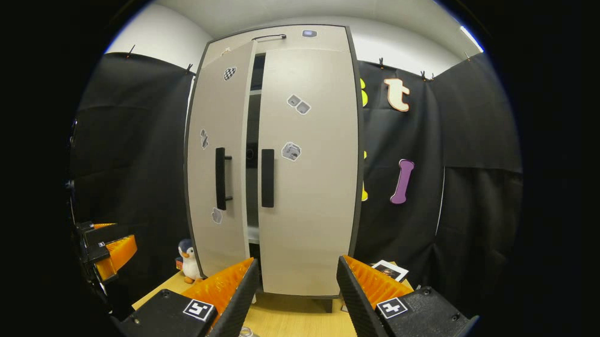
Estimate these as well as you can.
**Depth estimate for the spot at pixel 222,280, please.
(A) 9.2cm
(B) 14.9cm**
(A) 9.2cm

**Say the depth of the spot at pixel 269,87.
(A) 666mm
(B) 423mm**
(B) 423mm

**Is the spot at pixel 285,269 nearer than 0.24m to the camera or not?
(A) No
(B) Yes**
(A) No

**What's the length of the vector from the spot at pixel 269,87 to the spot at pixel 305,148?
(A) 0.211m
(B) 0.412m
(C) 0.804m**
(A) 0.211m

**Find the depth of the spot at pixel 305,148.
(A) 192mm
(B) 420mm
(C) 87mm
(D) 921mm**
(B) 420mm

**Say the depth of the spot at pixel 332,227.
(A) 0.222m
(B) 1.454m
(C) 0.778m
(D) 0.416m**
(D) 0.416m

